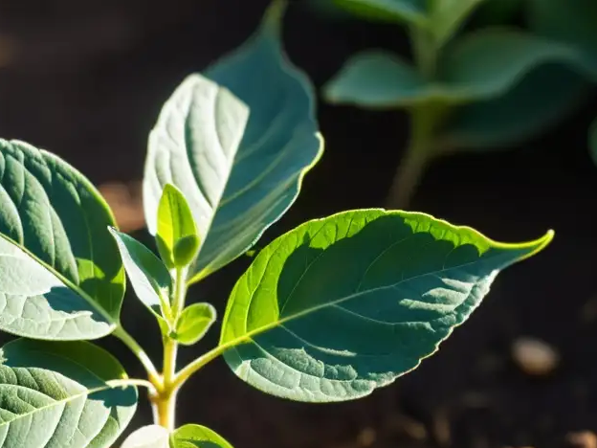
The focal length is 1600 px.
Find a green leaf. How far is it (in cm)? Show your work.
Position in the image: (356, 301)
Edge pixels: (224, 354), (549, 234)
Size in pixels = sqrt((549 - 224)^2 + (354 - 234)^2) = 346 px
Physical size: about 5.9 cm
Depth = focal length * physical size / size in pixels = 1600 * 5.9 / 346 = 27.3 cm
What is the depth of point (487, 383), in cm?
37.3
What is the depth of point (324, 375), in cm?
26.7
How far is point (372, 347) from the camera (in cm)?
26.7
